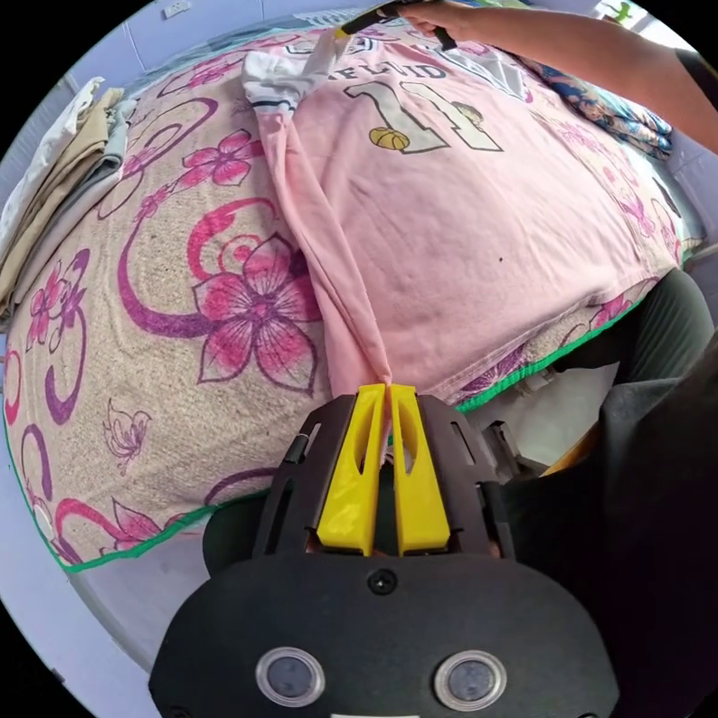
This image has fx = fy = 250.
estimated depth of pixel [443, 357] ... 0.222 metres
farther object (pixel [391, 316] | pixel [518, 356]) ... Pixel [518, 356]
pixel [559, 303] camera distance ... 0.232 metres
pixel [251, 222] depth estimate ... 0.235 metres
